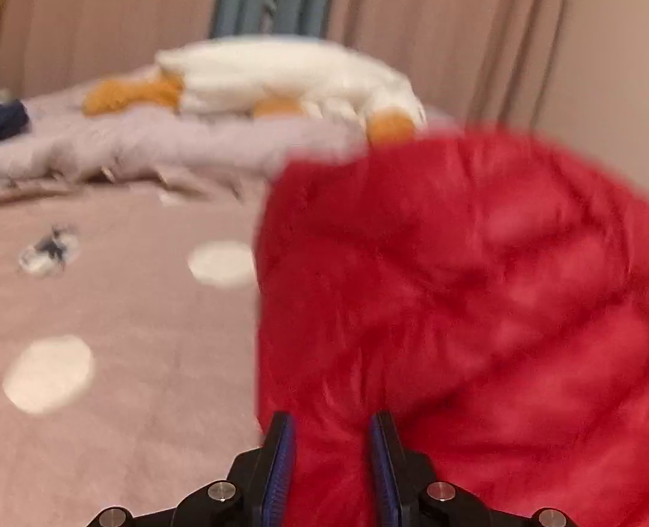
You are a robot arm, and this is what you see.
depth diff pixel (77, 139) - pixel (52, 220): 8.3 cm
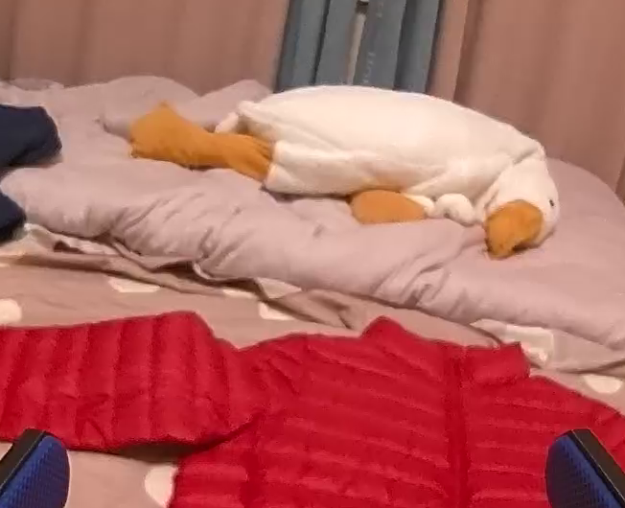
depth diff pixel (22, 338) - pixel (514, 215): -37.4 cm
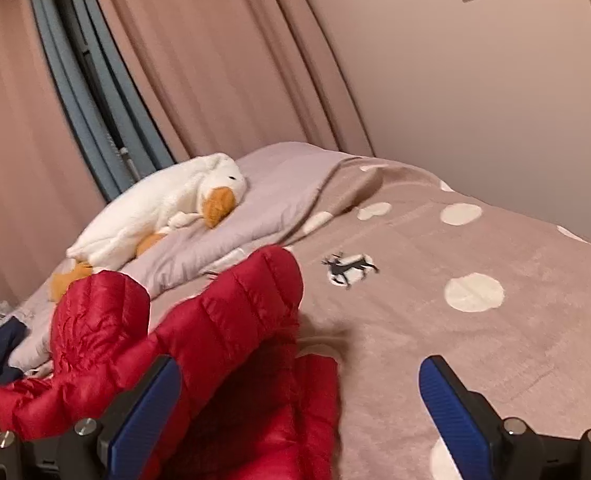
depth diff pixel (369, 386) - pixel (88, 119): -89.2 cm
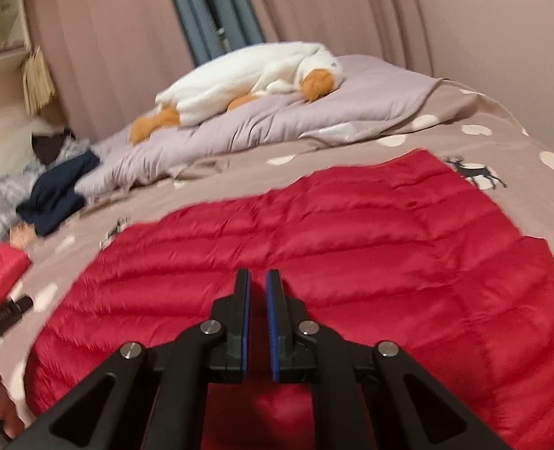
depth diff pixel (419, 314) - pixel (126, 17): -76.0 cm
